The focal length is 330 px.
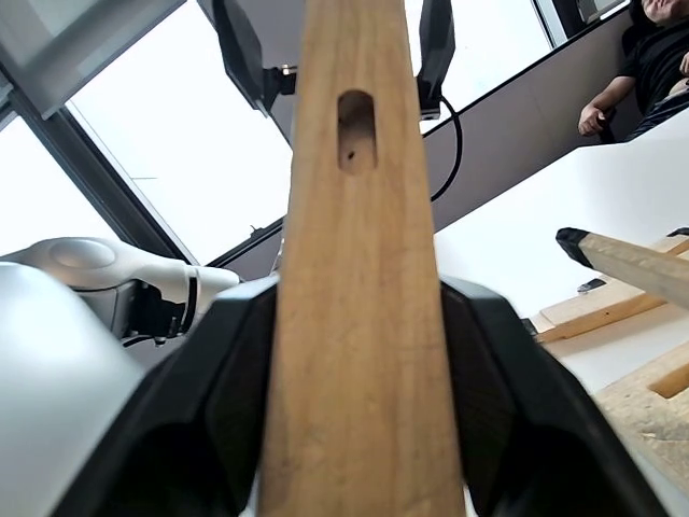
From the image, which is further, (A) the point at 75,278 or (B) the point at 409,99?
(A) the point at 75,278

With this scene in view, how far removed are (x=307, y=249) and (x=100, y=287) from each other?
0.232 meters

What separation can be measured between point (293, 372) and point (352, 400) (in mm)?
14

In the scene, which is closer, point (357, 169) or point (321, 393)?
point (321, 393)

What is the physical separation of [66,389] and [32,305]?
61 mm

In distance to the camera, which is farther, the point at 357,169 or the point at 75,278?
the point at 75,278

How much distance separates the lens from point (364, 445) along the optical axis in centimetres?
6.5

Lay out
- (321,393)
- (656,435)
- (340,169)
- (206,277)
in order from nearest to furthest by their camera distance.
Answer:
(321,393), (340,169), (656,435), (206,277)

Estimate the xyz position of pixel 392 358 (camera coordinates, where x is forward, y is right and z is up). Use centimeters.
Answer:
(7.1, 0.9, -1.8)

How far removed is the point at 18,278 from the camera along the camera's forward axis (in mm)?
206

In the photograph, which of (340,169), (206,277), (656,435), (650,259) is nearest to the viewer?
(340,169)

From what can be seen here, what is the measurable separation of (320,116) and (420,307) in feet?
0.215

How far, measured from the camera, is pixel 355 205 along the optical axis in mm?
87

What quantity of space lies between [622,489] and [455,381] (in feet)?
0.099

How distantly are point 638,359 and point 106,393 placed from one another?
1.260 ft

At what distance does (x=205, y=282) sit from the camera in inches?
12.48

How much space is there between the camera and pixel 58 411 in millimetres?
167

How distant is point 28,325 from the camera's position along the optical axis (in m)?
0.184

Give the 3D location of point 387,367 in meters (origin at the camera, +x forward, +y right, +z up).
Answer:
(0.070, 0.008, -0.020)

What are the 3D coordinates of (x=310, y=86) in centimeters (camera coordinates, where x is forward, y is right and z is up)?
(10.4, -1.3, 5.9)

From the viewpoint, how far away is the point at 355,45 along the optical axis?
11.1cm

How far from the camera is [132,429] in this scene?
0.050 m

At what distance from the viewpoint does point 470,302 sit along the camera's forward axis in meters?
0.068
